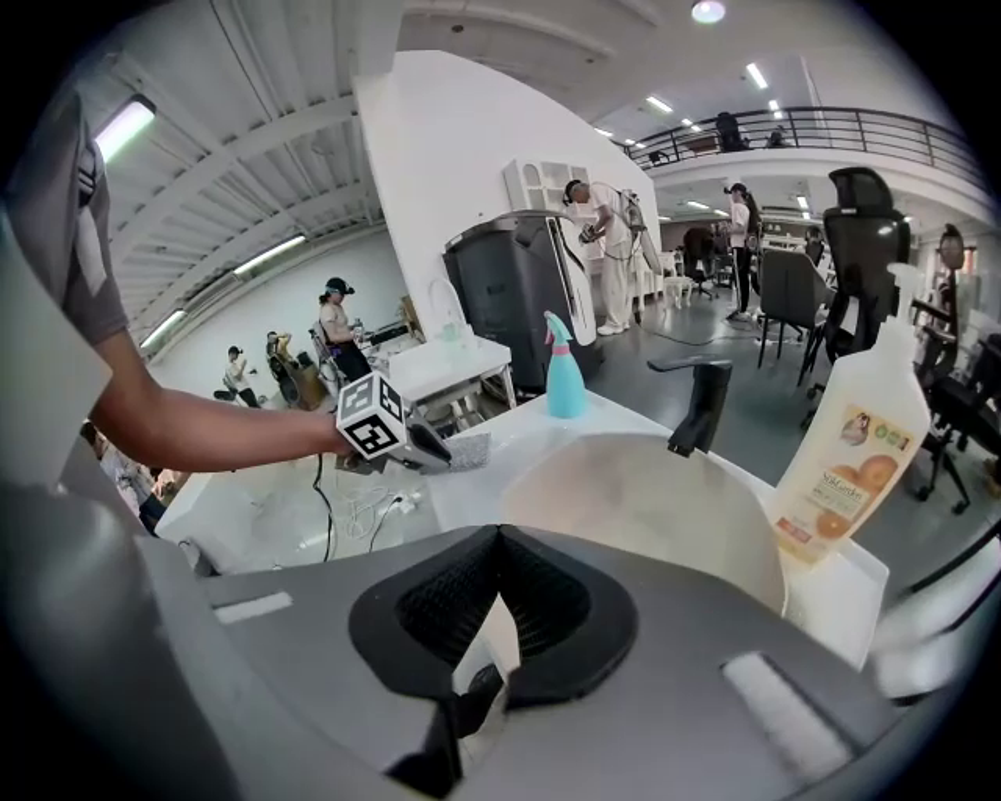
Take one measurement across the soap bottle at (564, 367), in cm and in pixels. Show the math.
Actual size ≈ 18.7 cm
Endpoints: (564, 325), (566, 418)
Size in pixels = √((566 - 564)² + (418 - 325)²) = 93 px
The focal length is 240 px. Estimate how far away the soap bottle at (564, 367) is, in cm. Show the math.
Distance = focal length × actual size / size in pixels = 240 × 18.7 / 93 = 48.3 cm
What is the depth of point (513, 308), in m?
1.186
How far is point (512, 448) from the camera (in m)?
0.464
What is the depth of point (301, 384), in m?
3.240
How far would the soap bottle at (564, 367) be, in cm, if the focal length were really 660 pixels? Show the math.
Distance = focal length × actual size / size in pixels = 660 × 18.7 / 93 = 132.7 cm
